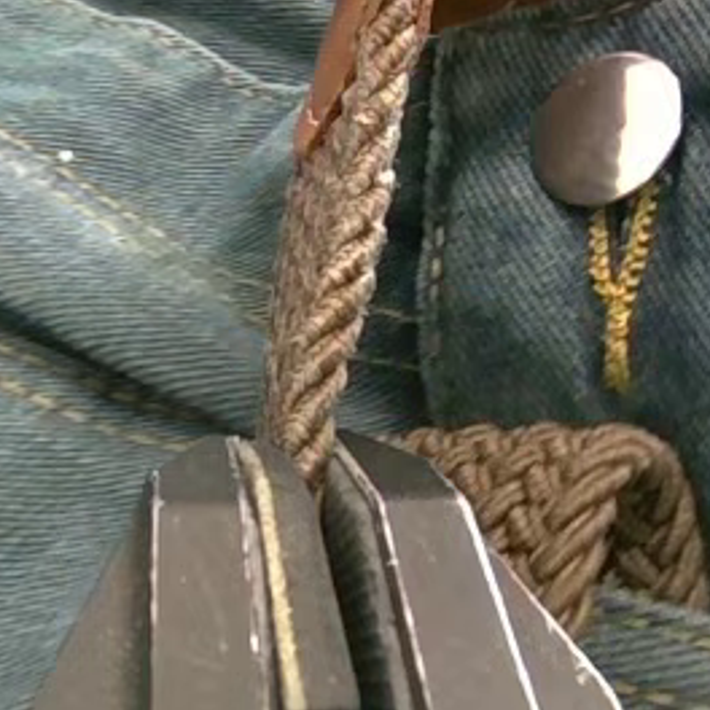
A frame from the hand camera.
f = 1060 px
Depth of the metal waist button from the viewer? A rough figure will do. About 0.11 metres
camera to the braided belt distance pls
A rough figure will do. About 0.09 metres
